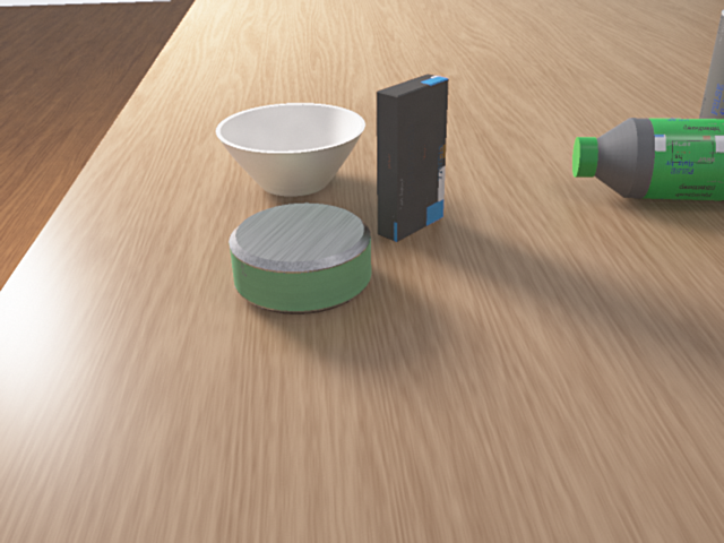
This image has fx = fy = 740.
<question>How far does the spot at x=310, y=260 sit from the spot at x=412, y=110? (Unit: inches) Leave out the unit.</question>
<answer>5</answer>
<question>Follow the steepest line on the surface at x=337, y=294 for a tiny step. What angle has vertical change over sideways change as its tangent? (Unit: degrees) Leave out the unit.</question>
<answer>90</answer>
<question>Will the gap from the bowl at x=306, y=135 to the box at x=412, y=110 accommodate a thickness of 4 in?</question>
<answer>no</answer>
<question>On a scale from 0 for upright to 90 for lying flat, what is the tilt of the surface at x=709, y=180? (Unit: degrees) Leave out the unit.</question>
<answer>8</answer>
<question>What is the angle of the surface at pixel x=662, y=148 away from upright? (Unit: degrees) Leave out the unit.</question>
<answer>35</answer>
